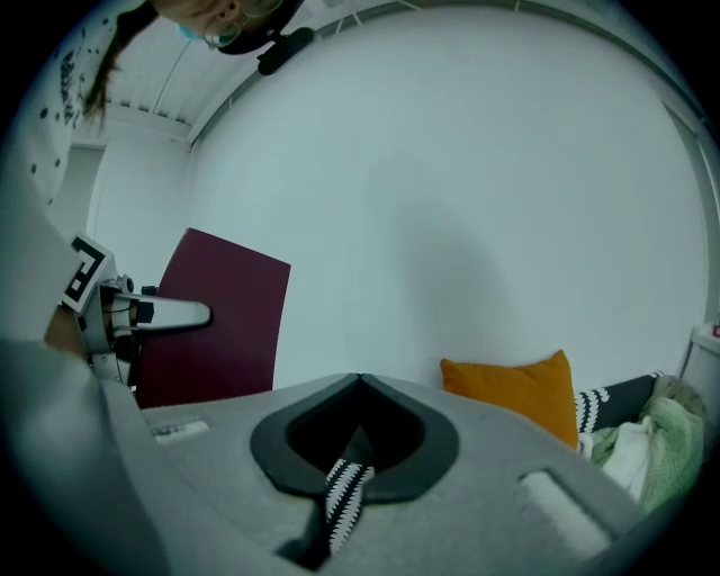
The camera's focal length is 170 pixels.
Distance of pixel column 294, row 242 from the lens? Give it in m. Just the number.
0.630

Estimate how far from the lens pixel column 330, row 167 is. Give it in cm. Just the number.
54.0

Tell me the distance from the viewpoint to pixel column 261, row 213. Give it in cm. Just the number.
70.0

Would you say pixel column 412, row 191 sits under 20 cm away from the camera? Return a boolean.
false

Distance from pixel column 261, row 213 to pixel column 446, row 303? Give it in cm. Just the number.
85.1

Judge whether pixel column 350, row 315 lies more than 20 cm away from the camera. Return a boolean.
true

